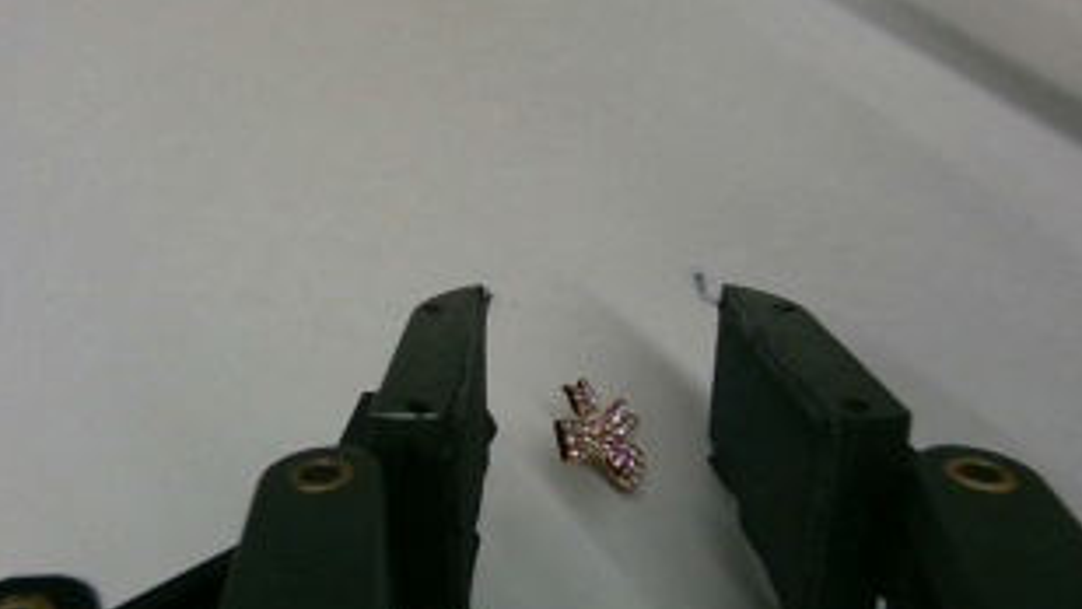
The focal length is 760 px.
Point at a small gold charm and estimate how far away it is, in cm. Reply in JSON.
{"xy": [600, 435], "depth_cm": 12.0}
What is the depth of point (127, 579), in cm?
12.0
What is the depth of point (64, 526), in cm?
12.6
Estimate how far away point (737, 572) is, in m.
0.11
